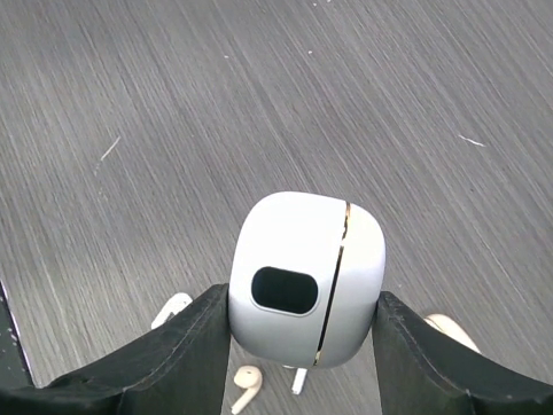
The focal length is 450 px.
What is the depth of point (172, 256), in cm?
32.0
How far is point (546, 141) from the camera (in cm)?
38.7
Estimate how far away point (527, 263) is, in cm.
34.8
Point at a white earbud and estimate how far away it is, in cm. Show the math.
Position in the image: (247, 378)
Endpoints: (245, 407), (249, 366)
Span in pixels = sqrt((249 - 245)**2 + (407 - 366)**2) = 41 px
True span ~ 2.7 cm
Depth = focal length * true span / span in pixels = 450 * 2.7 / 41 = 29.6 cm
